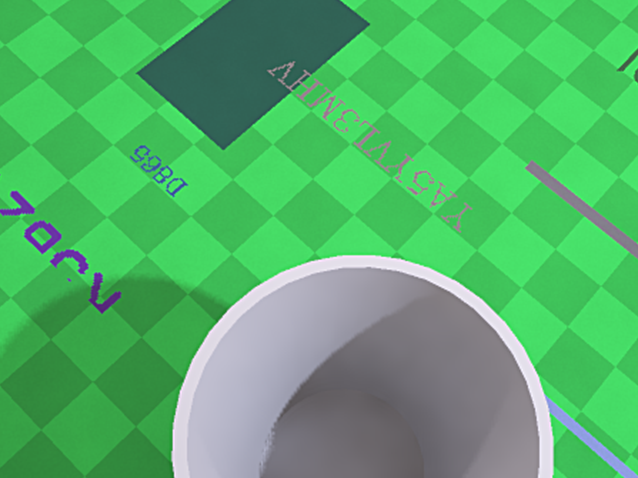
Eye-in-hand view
The point at (133, 50) nearer to the lens than the cup seen at (363, 427)? (yes/no)
=> no
By how much does the camera's distance to the point at (274, 29) exceed its distance to the point at (46, 368)? Use cm. No need to be exact.
=> The point at (274, 29) is 5 centimeters farther back.
Estimate how far from the lens the point at (461, 66) is. Use cm. No need to be exact.
=> Close to 30 centimeters.
what depth is the point at (350, 146) at
Use cm. No need to be exact.
=> Estimated at 29 centimeters.
